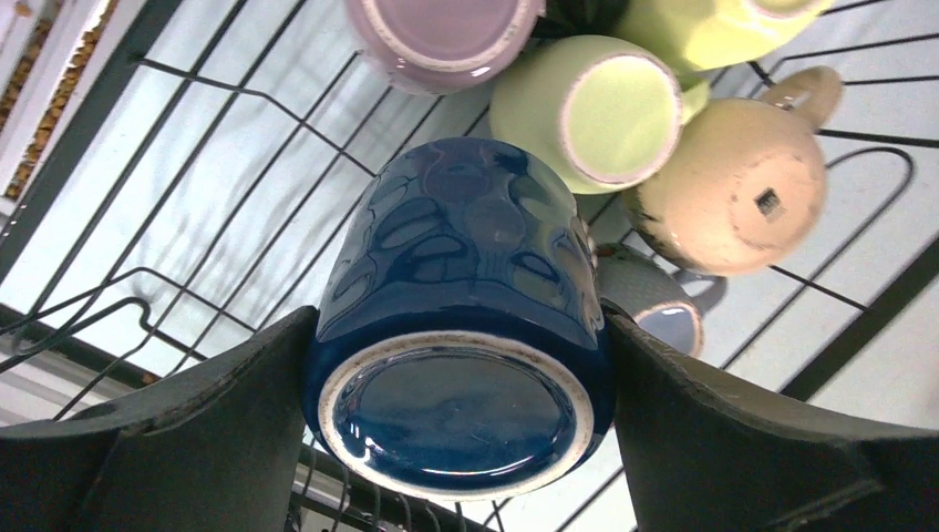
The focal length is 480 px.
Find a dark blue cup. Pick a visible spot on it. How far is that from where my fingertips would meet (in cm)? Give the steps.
Where the fingertips would meet: pixel (467, 324), depth ≈ 14.9 cm
Dark blue cup: pixel (457, 390), depth ≈ 11.3 cm
Ahead = object depth − fingertip depth = 11.3 − 14.9 = -3.6 cm
Right of the fingertips ≈ -0.2 cm
Down from the fingertips ≈ 1.1 cm
Straight-line distance = √(ahead² + right² + down²) = √((-3.6)² + (-0.2)² + 1.1²) = 3.8 cm
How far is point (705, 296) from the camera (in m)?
0.277
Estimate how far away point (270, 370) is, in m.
0.100
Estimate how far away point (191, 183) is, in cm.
30.5
